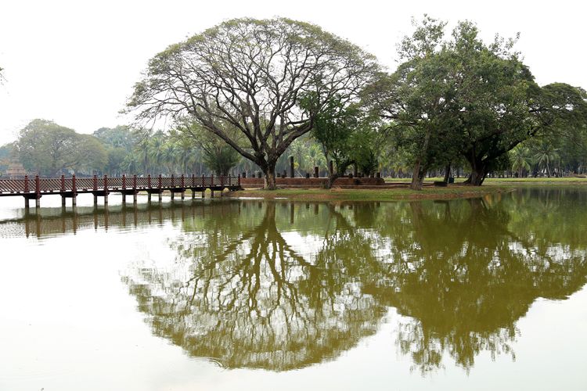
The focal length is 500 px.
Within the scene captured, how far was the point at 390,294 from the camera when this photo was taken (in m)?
9.74

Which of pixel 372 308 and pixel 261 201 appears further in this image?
pixel 261 201

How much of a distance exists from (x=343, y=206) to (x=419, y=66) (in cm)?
1584

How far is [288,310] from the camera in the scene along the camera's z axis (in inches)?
351

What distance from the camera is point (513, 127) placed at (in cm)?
4841

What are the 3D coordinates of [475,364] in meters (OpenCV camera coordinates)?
(2.39, 2.22, 6.52)

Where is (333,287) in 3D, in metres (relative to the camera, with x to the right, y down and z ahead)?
(0.83, 1.93, 10.39)

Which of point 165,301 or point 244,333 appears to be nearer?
point 244,333

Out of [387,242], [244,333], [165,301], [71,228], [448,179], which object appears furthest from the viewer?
[448,179]

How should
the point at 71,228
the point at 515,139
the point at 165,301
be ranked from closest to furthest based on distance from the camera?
the point at 165,301, the point at 71,228, the point at 515,139

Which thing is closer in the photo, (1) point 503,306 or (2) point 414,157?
(1) point 503,306

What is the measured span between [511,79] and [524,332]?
45022 mm

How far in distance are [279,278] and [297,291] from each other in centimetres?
125

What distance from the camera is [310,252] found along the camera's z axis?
48.8 ft

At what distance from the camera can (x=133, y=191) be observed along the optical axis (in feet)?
139

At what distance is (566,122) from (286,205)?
34337 mm

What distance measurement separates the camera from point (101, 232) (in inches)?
795

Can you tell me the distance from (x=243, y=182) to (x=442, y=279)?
48.9 meters

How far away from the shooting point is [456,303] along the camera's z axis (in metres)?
9.10

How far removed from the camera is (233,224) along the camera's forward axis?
74.3ft

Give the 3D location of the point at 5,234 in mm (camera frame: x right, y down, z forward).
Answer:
(-11414, 1568, 19672)

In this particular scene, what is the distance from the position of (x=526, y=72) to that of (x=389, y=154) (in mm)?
18248

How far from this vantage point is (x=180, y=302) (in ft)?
30.8
